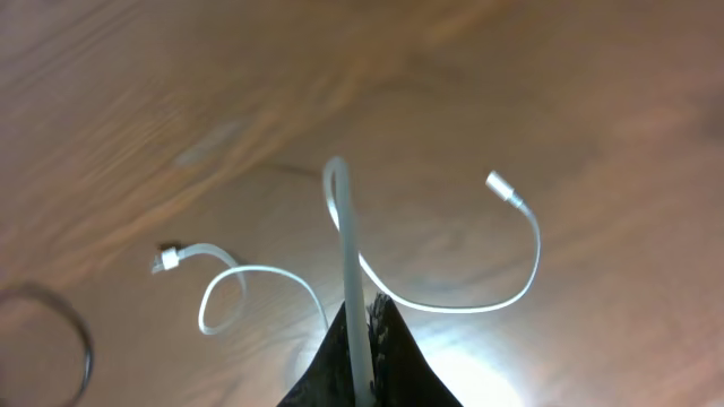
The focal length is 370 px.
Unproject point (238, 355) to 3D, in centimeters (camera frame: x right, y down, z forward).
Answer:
(-12.8, 16.3, 38.8)

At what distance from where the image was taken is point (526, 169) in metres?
0.36

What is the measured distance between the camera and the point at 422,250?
36.8 centimetres

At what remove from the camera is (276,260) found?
1.239 ft

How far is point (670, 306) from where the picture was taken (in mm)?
356

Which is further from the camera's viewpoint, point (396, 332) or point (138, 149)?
point (138, 149)

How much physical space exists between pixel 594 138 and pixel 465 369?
0.26m

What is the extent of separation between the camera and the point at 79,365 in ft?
1.31

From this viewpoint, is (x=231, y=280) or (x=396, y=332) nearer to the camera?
(x=396, y=332)

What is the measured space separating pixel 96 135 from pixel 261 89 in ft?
0.60

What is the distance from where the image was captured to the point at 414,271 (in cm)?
37.0

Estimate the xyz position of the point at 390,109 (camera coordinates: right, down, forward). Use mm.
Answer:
(31, -91, 360)

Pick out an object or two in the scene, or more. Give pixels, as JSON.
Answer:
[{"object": "white cable", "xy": [344, 226]}]

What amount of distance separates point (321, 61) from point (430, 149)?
0.452 ft

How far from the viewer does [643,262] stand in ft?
1.17

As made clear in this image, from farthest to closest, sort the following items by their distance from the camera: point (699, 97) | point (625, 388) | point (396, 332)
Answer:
point (625, 388) → point (699, 97) → point (396, 332)

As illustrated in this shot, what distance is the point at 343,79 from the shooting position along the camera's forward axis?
14.19 inches

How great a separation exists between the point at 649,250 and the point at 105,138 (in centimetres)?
56.0
